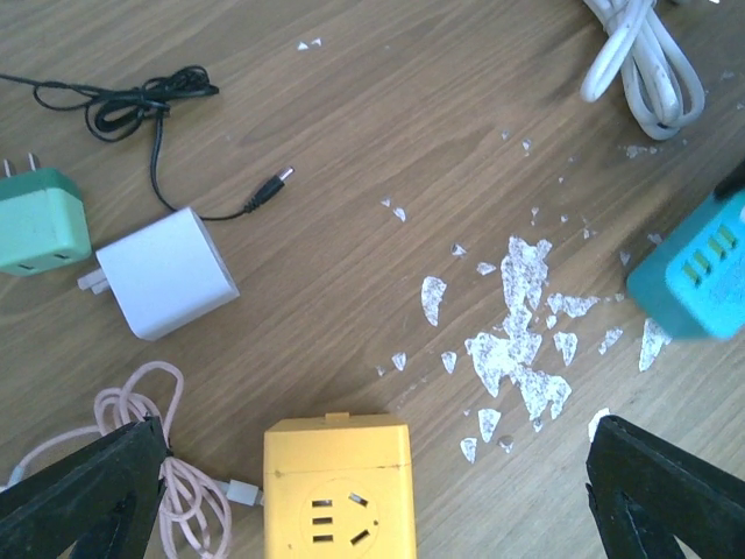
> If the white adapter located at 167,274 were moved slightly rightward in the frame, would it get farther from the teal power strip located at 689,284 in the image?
no
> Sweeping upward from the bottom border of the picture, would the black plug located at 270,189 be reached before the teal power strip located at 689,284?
no
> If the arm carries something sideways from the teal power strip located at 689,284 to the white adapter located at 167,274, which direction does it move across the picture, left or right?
left
